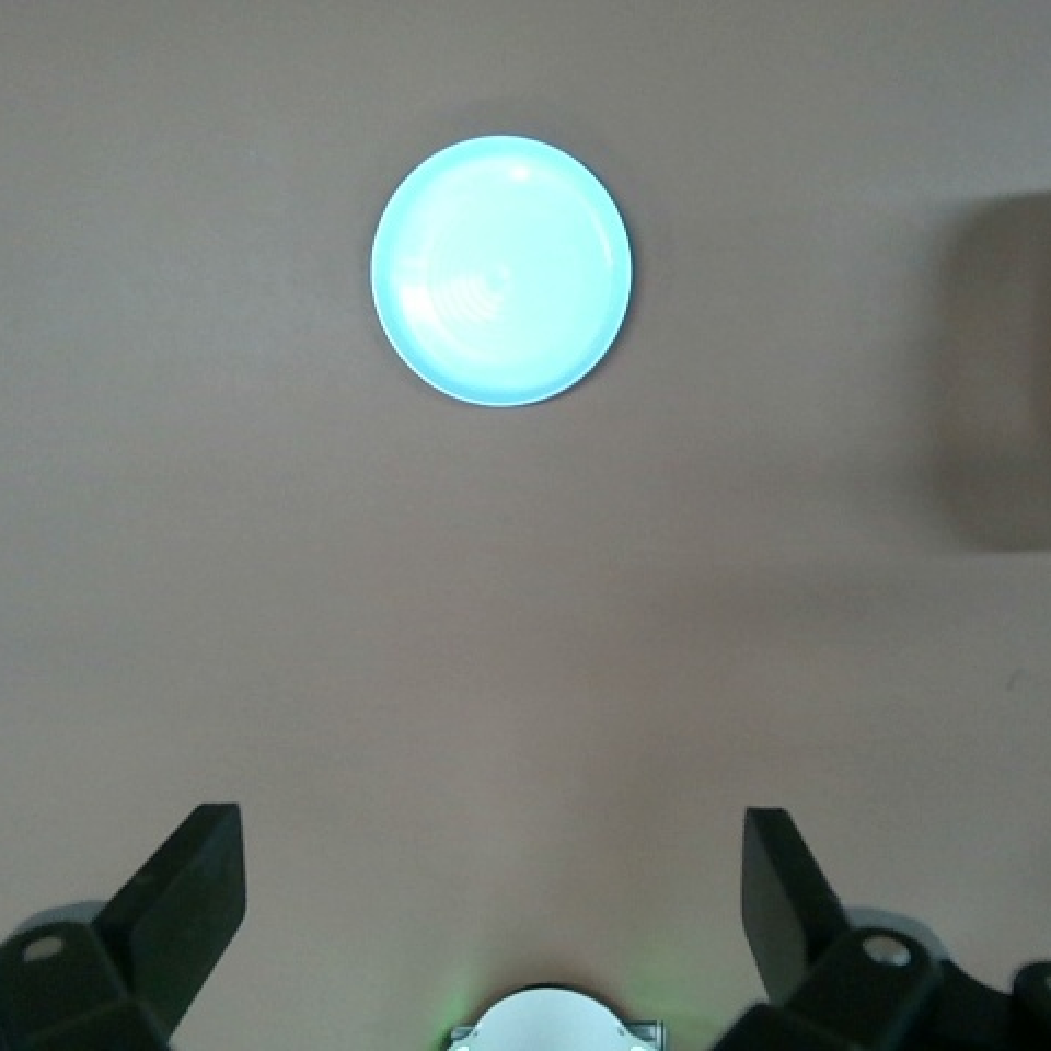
Q1. Let's figure out how wide the blue plate is.
A1. 18.6 centimetres.

Q2. Please report the distance between the lens and the blue plate.
A2. 61.1 centimetres.

